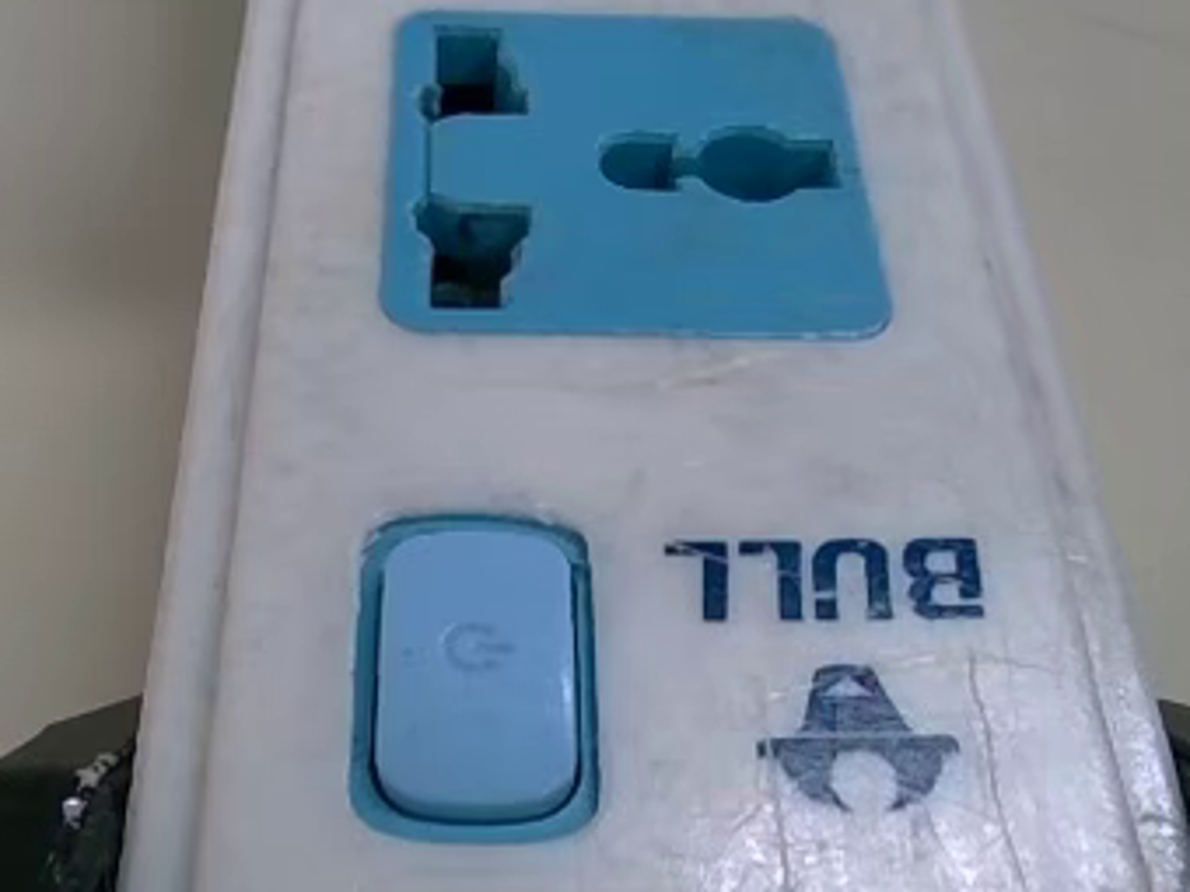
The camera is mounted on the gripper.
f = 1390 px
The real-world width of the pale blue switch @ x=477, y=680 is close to 1 cm.
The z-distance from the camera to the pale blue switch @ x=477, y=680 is 8 cm.
